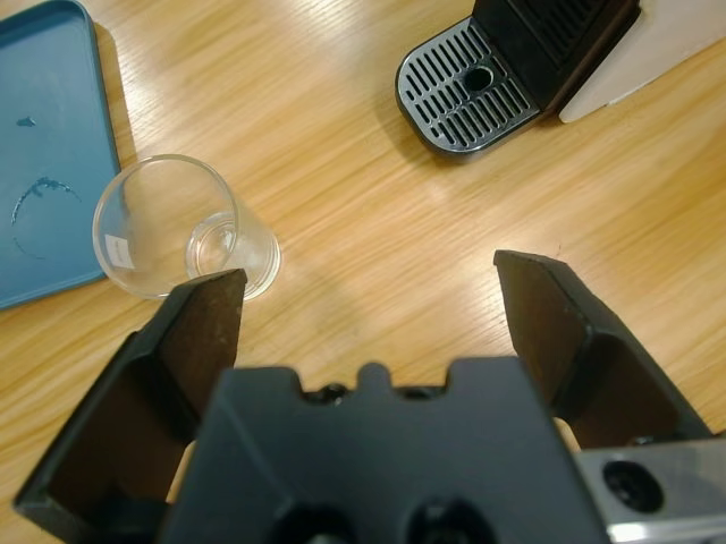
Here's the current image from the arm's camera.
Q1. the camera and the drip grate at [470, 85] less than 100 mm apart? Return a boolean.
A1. false

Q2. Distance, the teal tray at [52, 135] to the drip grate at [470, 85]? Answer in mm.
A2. Approximately 315 mm.

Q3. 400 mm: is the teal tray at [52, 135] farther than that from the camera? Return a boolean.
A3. false

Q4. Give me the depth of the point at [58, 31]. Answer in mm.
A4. Maybe 262 mm.

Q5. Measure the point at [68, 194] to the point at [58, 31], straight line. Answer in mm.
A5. approx 145 mm

